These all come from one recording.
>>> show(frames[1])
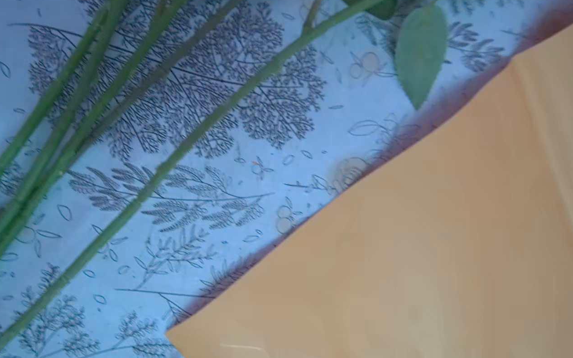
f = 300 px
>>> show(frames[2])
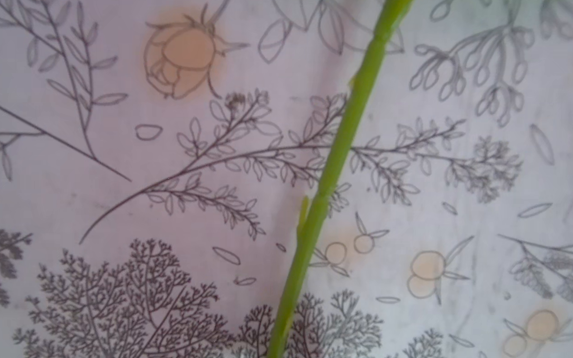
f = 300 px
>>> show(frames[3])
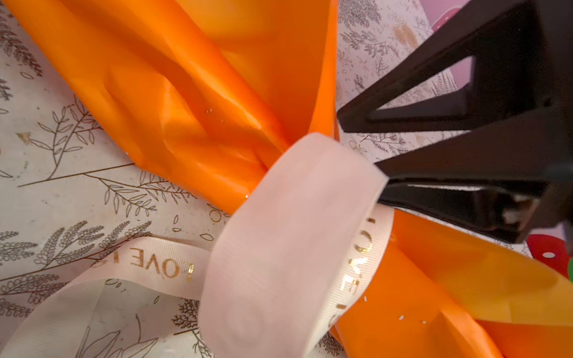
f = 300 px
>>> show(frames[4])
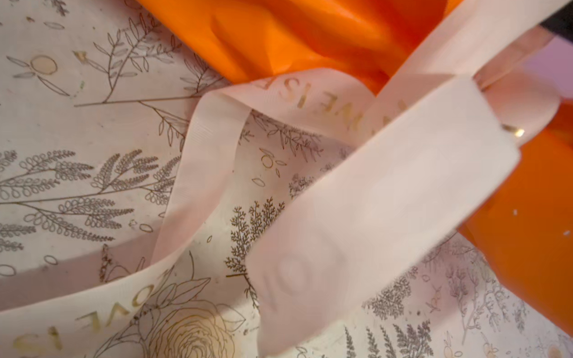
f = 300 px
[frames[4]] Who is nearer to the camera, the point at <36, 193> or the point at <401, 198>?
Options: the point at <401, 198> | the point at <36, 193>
the point at <401, 198>
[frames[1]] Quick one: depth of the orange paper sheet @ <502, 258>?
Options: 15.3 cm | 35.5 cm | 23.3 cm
23.3 cm
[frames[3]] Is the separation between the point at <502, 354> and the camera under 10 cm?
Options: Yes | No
No
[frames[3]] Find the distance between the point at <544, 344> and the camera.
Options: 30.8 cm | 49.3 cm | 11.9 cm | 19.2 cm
11.9 cm
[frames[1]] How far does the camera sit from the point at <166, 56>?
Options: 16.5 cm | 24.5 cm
16.5 cm
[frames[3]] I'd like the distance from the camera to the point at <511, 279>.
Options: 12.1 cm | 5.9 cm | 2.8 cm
12.1 cm
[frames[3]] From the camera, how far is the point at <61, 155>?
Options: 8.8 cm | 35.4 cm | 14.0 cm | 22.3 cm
14.0 cm
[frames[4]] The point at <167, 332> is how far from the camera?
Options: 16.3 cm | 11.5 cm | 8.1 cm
11.5 cm
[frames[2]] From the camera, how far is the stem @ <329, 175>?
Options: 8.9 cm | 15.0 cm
8.9 cm
